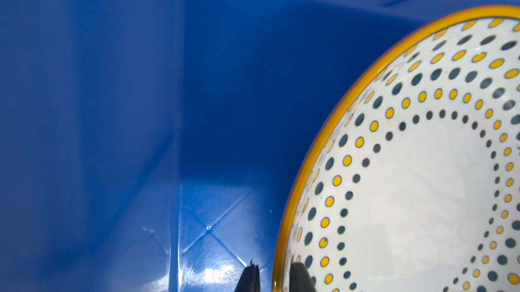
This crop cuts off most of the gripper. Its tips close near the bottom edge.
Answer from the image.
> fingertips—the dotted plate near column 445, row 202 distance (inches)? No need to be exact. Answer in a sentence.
From the fingertips, the distance to the dotted plate comes to 5 inches.
